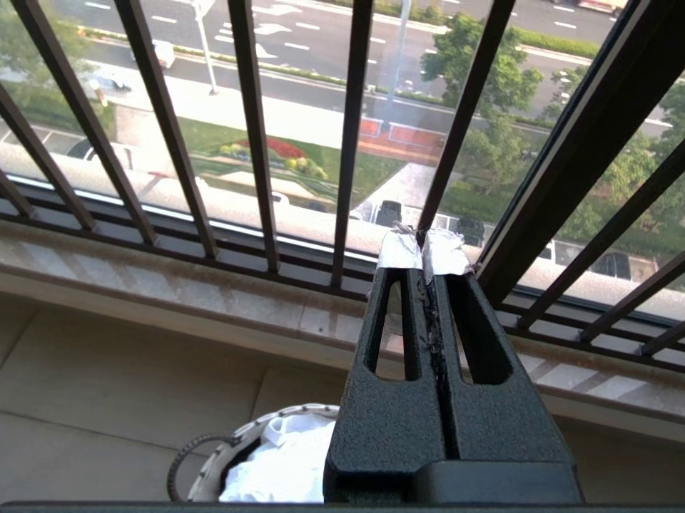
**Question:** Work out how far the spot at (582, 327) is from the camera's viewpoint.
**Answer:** Its depth is about 0.728m.

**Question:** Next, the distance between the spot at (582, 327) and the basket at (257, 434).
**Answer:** Close to 0.543m.

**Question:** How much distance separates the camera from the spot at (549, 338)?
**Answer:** I'd estimate 0.731m.

